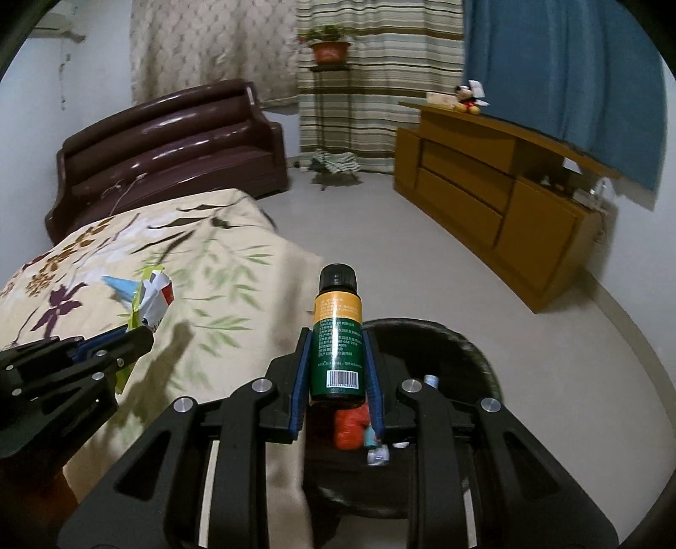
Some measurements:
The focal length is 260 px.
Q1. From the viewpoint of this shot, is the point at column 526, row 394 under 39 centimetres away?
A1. no

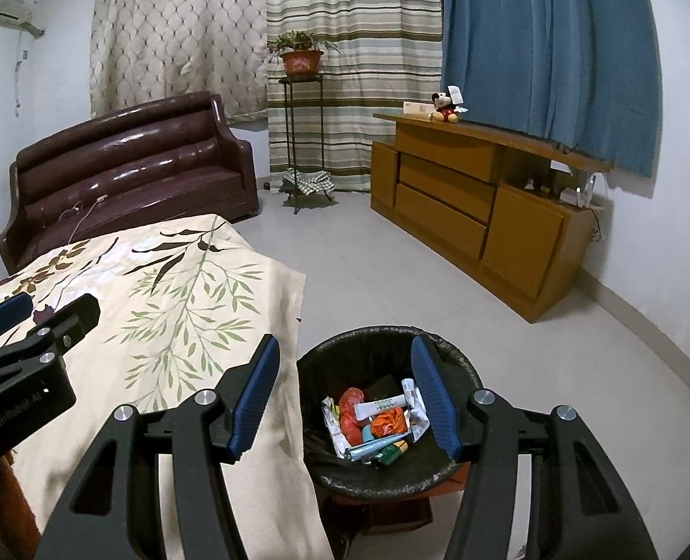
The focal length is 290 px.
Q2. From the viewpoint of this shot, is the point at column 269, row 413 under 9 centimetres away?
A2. no

